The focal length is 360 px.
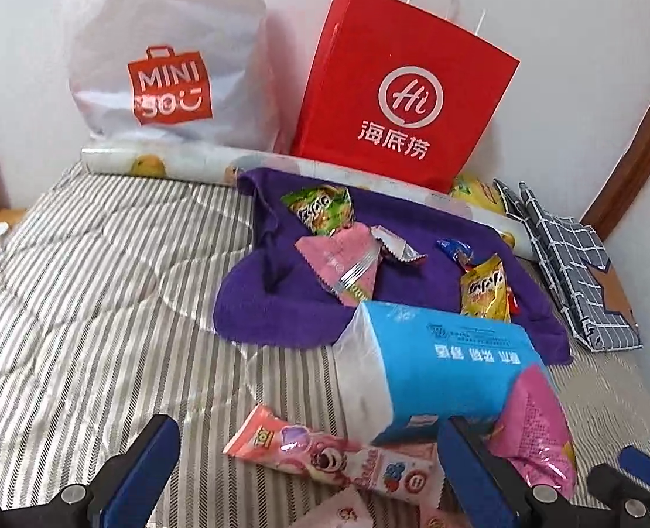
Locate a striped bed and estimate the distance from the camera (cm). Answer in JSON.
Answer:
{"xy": [81, 325], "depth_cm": 20.8}

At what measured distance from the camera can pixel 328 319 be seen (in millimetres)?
241

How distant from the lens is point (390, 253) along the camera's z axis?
12.58 inches

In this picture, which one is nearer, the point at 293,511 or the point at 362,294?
the point at 293,511

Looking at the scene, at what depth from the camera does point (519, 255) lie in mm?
518

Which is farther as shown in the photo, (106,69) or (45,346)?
(106,69)

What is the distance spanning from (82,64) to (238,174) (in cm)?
23.7

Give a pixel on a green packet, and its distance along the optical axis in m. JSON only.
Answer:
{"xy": [320, 208], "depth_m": 0.344}

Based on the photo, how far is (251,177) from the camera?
13.85 inches

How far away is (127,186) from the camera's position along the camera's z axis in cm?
35.0

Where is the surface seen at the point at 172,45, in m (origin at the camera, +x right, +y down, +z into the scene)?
(-0.149, -0.231, 0.296)

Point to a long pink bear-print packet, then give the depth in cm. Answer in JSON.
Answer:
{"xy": [333, 456], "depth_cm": 17.1}

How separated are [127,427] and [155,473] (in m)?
0.115

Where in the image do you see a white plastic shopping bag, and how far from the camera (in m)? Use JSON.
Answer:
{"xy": [169, 44], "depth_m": 0.294}

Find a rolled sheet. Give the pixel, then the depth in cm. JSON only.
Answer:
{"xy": [174, 164], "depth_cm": 36.2}

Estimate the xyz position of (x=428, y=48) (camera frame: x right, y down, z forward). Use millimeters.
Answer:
(126, -266, 368)

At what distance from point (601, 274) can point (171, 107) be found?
731 mm

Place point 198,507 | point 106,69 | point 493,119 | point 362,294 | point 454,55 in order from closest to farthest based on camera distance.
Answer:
point 198,507 → point 362,294 → point 106,69 → point 454,55 → point 493,119

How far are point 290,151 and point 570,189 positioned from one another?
59.1 centimetres

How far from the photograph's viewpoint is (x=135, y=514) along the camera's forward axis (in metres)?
0.062

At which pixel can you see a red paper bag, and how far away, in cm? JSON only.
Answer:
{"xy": [402, 96], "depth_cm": 41.1}

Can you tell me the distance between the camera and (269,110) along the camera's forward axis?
41.1 cm

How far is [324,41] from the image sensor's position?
0.404m
